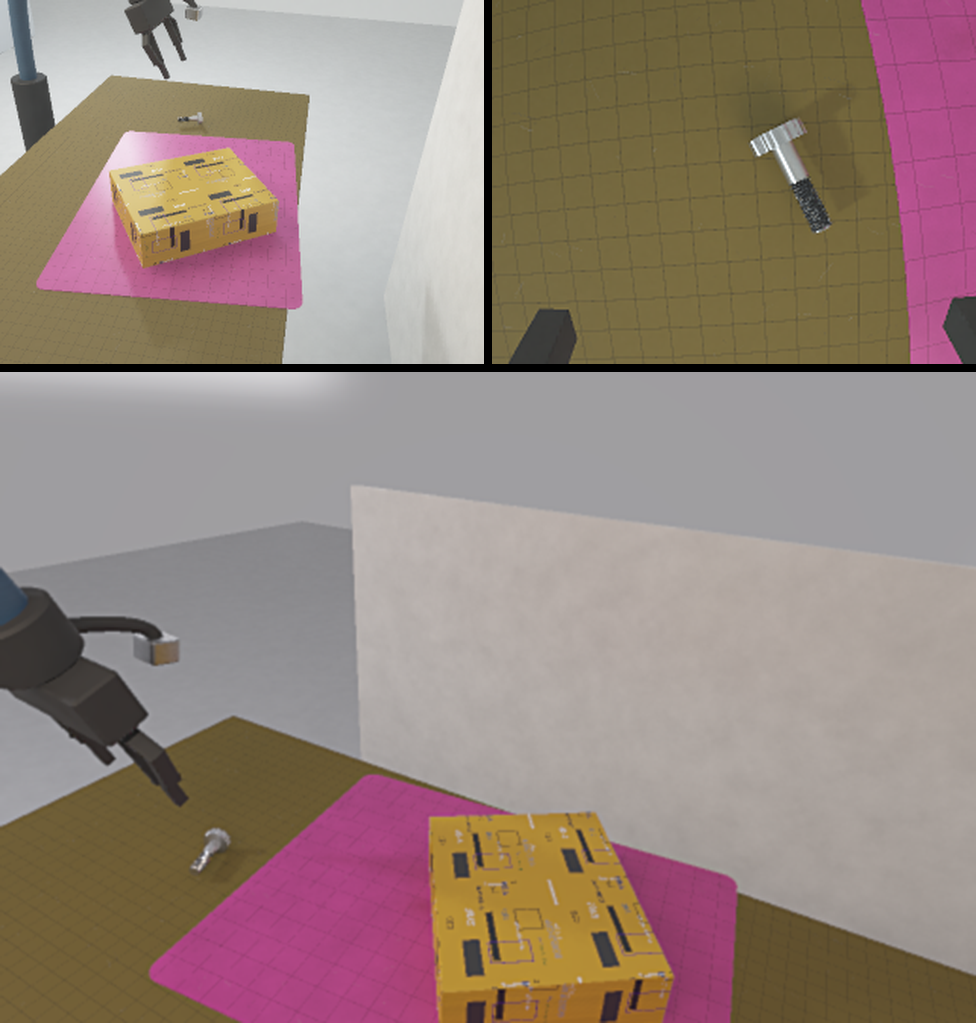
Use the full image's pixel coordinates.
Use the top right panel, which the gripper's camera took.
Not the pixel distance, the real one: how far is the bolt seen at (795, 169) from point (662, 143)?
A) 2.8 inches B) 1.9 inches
A

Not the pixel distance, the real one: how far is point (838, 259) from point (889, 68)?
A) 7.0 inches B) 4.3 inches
B

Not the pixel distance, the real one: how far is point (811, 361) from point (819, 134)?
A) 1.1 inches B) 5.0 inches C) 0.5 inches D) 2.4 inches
B

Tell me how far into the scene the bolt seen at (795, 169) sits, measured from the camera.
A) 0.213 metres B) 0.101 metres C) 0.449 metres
A

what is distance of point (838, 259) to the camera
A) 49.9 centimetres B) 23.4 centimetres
B

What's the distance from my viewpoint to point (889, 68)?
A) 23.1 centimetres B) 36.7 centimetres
A

